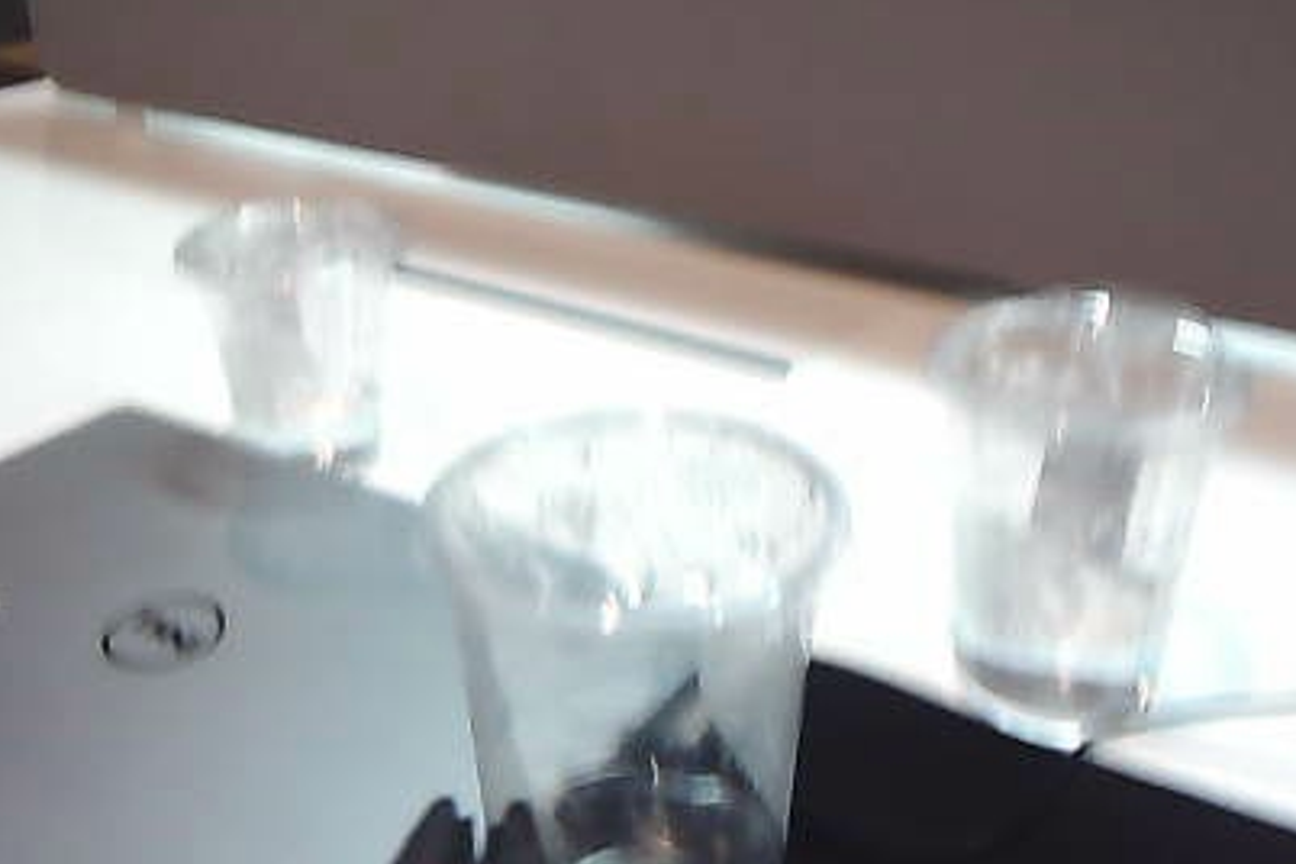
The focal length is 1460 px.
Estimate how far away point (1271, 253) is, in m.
0.702
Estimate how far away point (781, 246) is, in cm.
88.8
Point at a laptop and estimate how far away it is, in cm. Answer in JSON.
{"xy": [114, 701], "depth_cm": 46.7}
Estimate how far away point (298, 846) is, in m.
0.405
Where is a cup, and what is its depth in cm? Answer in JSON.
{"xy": [1091, 394], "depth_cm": 43.5}
